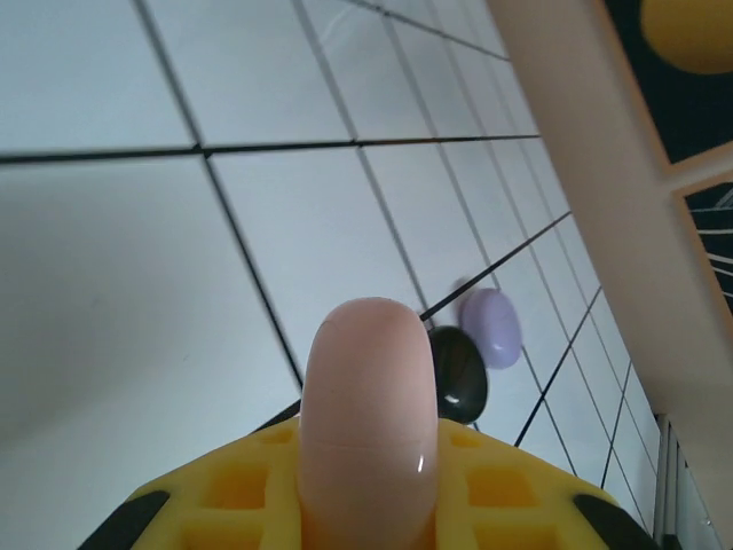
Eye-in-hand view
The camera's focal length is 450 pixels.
Input: Which would the camera see as farther away: pixel (392, 230) or pixel (506, 154)?
Output: pixel (506, 154)
Input: the depth at pixel (480, 340)? Measure in inches. Roughly is fine.
Output: 10
Input: what is distance of pixel (465, 221) to the camera
Measure in inches. Roughly is fine.
Output: 13
Input: distance from pixel (392, 230) to pixel (506, 154)? Measure in inches. Roughly is fine.
Output: 10
Input: how far away is pixel (449, 89) from the camera in this shot
Measure in inches. Roughly is fine.
Output: 15
Input: Is pixel (606, 469) nearer the camera than pixel (309, 533) is? Reply YES or NO.
Output: NO
Input: Determine the distance from pixel (606, 469) to pixel (309, 533). Measure in inches. Roughly is fine.
Output: 16
